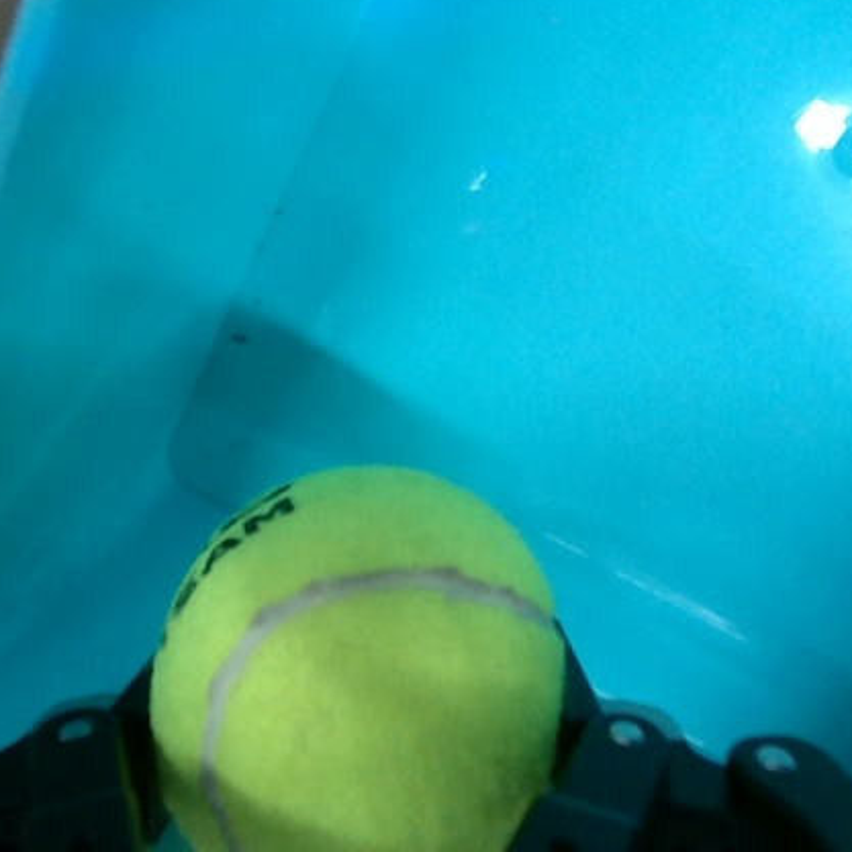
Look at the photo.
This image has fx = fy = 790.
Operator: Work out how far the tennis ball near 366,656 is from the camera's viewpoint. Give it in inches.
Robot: 4.0 inches
